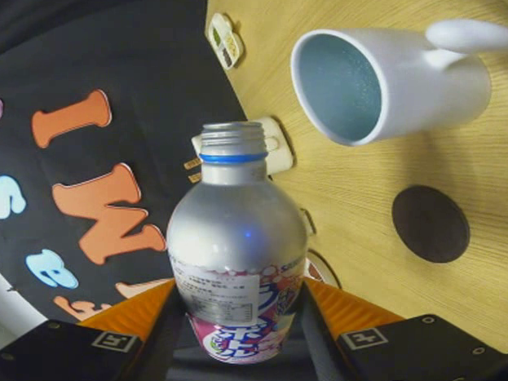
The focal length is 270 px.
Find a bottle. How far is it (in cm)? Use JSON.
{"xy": [237, 237], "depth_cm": 9.2}
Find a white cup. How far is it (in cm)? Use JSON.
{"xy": [390, 82], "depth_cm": 8.8}
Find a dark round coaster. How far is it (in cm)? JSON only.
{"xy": [430, 221], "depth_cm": 18.7}
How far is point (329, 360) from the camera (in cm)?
6.6
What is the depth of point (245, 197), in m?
0.098
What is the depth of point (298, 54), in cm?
12.9
